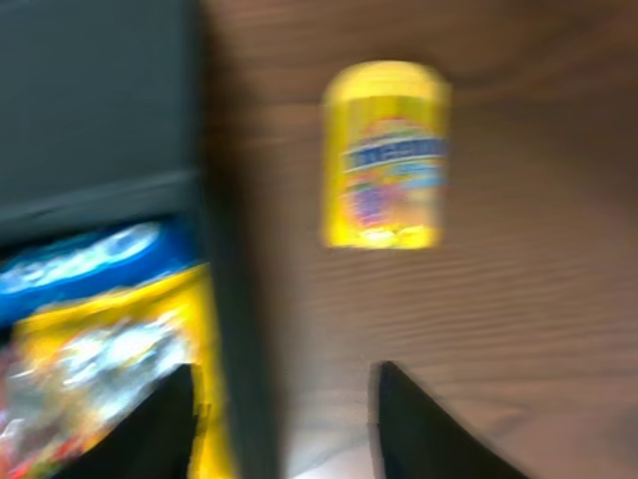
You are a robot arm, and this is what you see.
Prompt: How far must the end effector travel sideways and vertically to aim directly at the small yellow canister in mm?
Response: right 49 mm, up 22 mm

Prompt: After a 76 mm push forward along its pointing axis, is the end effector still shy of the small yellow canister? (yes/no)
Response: yes

